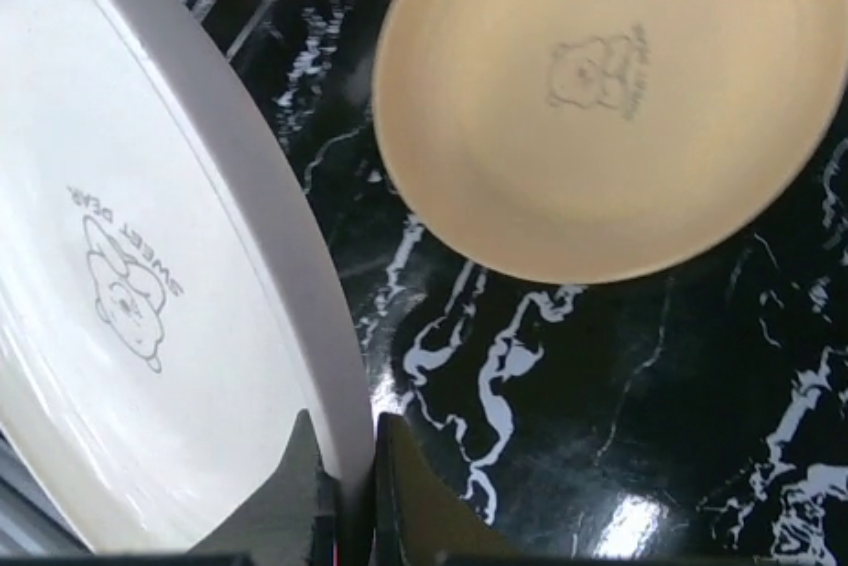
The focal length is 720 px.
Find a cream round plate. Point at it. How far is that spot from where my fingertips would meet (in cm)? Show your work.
Where the fingertips would meet: at (357, 427), depth ≈ 14.9 cm
Cream round plate: at (612, 65), depth ≈ 32.6 cm
Forward = object depth − fingertip depth = 32.6 − 14.9 = 17.7 cm
Right of the fingertips ≈ 11.4 cm
Down from the fingertips ≈ -14.2 cm
Distance = √(forward² + right² + down²) = √(17.7² + 11.4² + (-14.2)²) = 25.4 cm
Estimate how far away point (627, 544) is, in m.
0.32
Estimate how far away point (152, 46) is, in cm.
8.9
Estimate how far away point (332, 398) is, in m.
0.10
